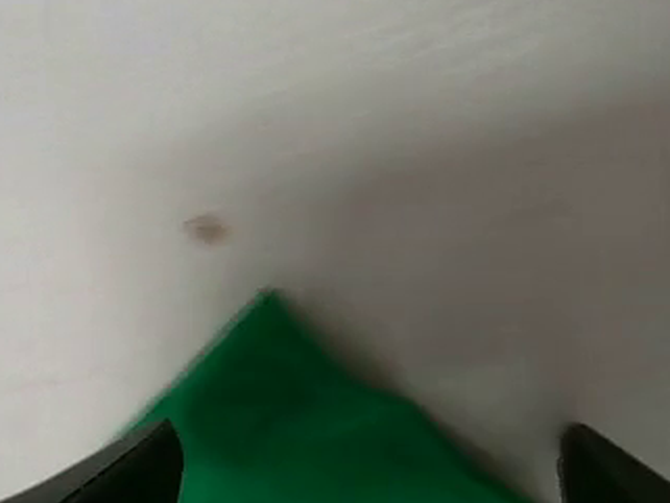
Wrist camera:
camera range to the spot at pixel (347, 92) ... 4.8 in
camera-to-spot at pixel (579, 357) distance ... 5.2 in
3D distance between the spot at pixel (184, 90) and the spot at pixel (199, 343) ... 1.8 in
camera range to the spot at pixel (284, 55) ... 4.8 in
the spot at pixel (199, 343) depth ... 5.9 in
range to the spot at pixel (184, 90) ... 5.0 in
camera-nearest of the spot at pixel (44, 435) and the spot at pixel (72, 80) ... the spot at pixel (72, 80)
